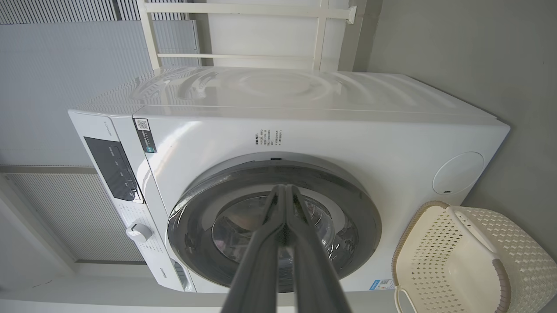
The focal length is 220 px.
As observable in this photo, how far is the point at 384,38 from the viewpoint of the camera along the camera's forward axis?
0.871m

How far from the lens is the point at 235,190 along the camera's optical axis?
38.0 cm

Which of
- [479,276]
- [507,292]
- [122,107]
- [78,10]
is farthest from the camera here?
[78,10]

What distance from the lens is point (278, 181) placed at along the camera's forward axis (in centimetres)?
36.6

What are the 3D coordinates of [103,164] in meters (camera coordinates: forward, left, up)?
(0.390, 0.321, -0.015)

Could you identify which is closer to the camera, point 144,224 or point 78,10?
point 144,224

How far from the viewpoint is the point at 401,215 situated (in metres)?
0.495

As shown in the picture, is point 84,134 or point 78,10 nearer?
point 84,134

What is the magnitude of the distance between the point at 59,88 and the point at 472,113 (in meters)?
1.621

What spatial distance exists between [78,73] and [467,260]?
64.17 inches

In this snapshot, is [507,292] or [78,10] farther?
[78,10]

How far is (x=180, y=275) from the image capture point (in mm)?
593

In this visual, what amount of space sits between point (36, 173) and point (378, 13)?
2.061 m

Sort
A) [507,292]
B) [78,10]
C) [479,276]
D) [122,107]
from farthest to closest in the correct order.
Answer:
[78,10], [479,276], [122,107], [507,292]

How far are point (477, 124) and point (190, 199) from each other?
52.7 centimetres

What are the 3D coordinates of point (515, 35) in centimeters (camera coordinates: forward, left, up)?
(37.5, -44.4, 22.7)

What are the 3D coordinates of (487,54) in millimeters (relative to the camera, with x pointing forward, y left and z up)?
(437, -444, 218)

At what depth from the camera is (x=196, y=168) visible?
1.337 feet

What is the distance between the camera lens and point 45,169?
127.4 centimetres

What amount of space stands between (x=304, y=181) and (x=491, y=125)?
354mm

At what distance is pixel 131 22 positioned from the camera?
91.2 cm

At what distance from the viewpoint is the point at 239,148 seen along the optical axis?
0.386 metres

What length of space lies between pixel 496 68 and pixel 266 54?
84.8 cm
